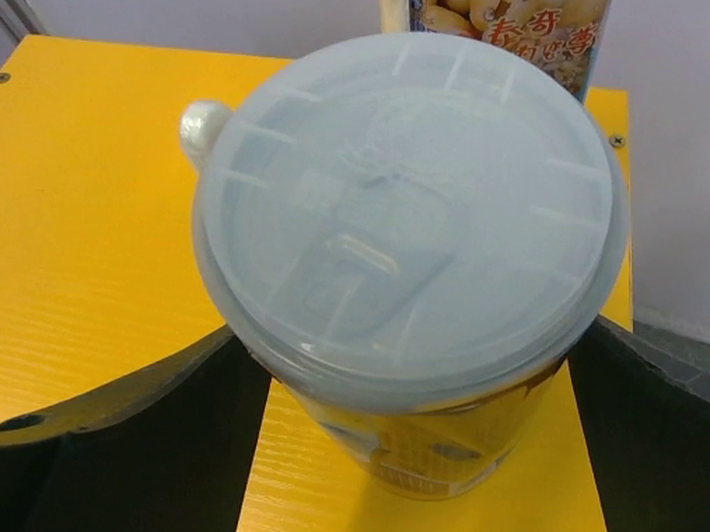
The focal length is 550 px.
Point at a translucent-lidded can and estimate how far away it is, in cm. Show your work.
Location: (412, 212)
Opposite edges: (265, 365), (550, 80)
Size in pixels = √((550 - 265)² + (365 - 80)²) = 403 px
Real size ≈ 6.6 cm
Depth = focal length · real size / size in pixels = 550 · 6.6 / 403 = 9.0 cm
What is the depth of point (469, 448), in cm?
12.0
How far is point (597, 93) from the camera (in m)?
0.285
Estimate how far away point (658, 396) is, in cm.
9.1
